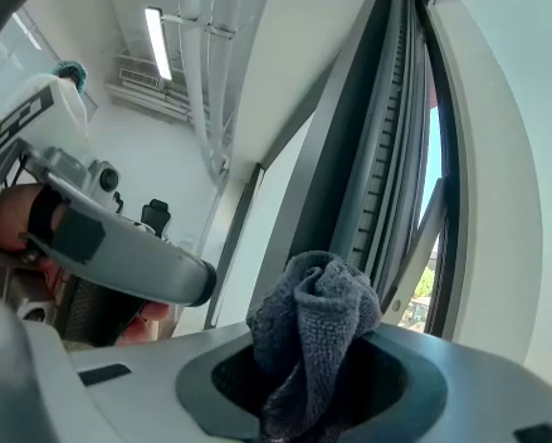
Q1. Depth to the cloth at x=313, y=331, please.
A1. 0.2 ft or so.

Q2. So how far away from us is pixel x=167, y=224 in this picture?
A2. I'd estimate 11.2 ft.

Q3. Depth check: which is nearer the camera, pixel x=336, y=84 or pixel x=187, y=223?
A3. Pixel x=336, y=84.

Q4. Find the depth of pixel x=400, y=59.
A4. It's about 0.5 ft away.

Q5. I'd like to know the distance between pixel x=162, y=200 and the cloth at x=313, y=331.
A5. approx 13.3 ft

Q6. Estimate how far from the lens pixel x=162, y=200 is.
A6. Looks like 11.4 ft.

